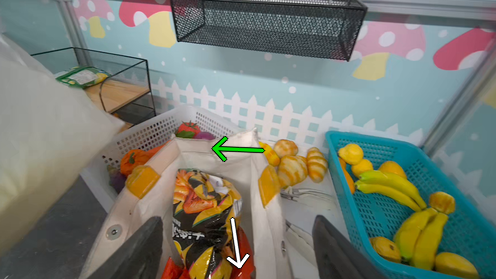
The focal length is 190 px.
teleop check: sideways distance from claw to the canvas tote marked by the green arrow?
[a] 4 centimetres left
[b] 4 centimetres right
a
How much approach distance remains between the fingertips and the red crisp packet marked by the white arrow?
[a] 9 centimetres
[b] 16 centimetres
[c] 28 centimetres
a
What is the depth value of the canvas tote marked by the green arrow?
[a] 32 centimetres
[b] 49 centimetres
a
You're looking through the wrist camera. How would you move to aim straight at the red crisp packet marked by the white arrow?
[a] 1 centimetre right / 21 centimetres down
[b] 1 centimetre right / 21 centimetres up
a
